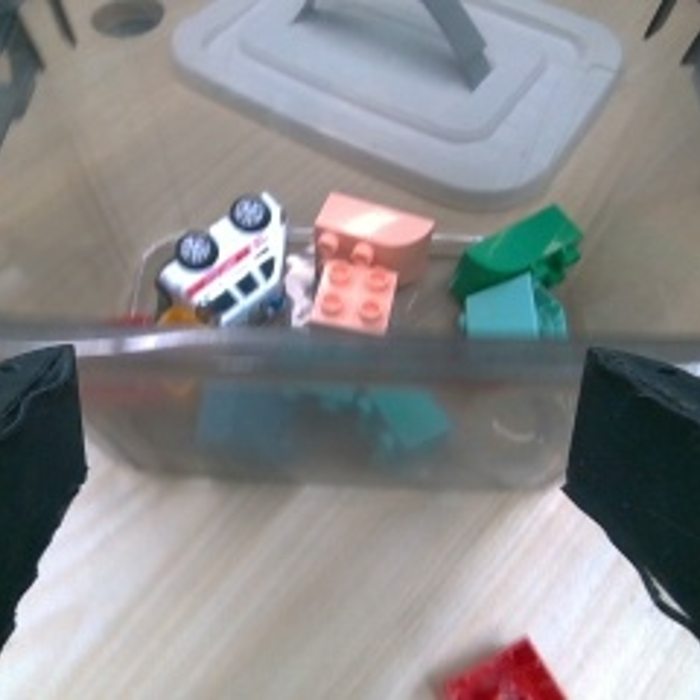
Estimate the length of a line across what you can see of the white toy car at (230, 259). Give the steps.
True size ≈ 4.4 cm
Edge pixels: (176, 259), (284, 259)
Apparent size = 284 − 176 = 108 px
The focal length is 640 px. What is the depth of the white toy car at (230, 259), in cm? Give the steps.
Distance from the camera = focal length × true size ÷ apparent size = 640 × 4.4 ÷ 108 = 26.1 cm
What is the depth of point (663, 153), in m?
0.218
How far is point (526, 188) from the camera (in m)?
0.316
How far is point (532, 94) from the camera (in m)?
0.348
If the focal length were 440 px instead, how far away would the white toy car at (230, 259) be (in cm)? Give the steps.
Distance from the camera = focal length × true size ÷ apparent size = 440 × 4.4 ÷ 108 = 17.9 cm
